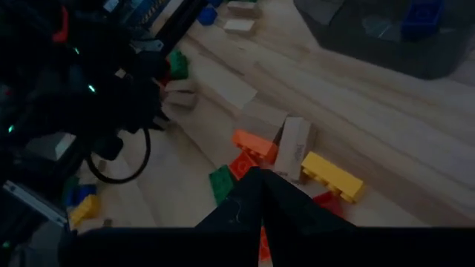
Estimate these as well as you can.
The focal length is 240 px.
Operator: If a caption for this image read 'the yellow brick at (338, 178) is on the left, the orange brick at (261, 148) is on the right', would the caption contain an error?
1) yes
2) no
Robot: 1
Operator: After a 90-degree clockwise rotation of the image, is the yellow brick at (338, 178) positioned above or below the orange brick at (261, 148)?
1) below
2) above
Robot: 1
